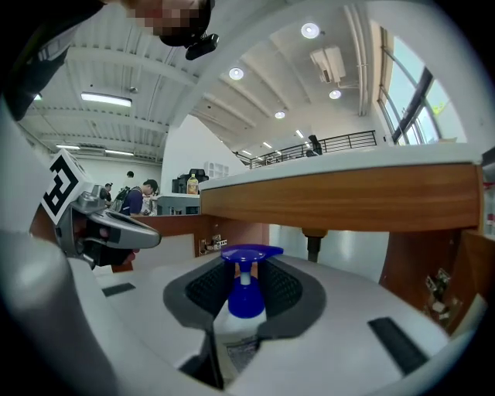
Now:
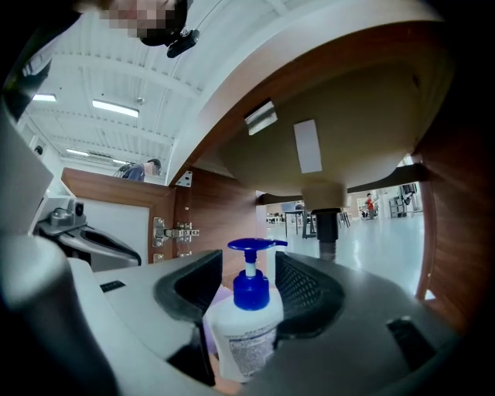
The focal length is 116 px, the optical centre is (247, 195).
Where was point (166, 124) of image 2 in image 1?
[160, 111]
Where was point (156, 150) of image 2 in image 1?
[150, 137]
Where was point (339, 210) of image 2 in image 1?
[322, 236]
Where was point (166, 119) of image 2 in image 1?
[160, 106]
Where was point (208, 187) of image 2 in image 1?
hidden
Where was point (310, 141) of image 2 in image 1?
hidden
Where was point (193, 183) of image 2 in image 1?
hidden
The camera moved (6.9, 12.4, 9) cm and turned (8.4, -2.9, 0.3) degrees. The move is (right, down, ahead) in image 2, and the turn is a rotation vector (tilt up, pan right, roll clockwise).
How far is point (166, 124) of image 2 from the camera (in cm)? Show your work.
Same point in image 1: (160, 111)
Lens distortion: too large to triangulate
Estimated depth: about 240.7 cm
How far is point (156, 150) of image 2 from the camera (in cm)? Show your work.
Same point in image 1: (150, 137)
Lens distortion: too large to triangulate
Estimated depth: about 346.7 cm
